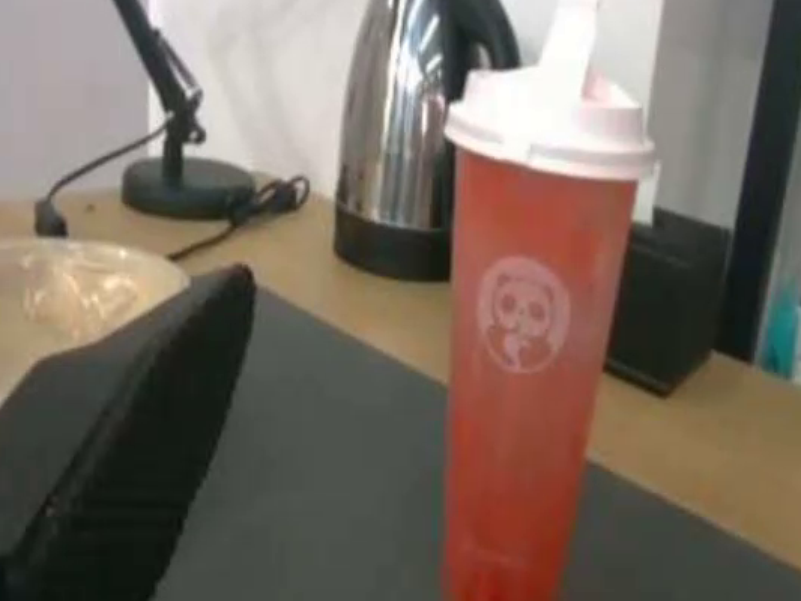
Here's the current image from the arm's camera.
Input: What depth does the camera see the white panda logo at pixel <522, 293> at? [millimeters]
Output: About 292 mm from the camera.
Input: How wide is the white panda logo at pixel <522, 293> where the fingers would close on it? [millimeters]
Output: 37 mm
